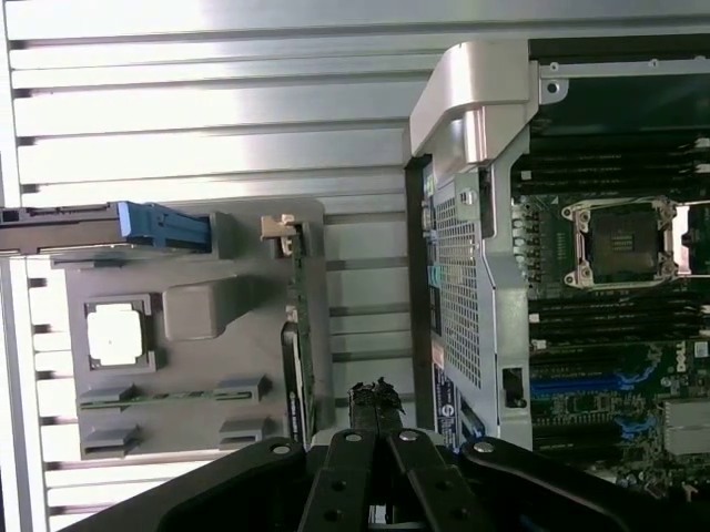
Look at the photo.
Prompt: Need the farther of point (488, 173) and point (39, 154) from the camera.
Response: Point (39, 154).

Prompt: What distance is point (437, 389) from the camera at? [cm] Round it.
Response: 37cm.

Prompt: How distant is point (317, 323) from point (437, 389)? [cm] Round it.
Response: 12cm.

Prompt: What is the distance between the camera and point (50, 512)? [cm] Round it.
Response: 38cm.

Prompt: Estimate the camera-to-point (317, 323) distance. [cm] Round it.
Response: 37cm.

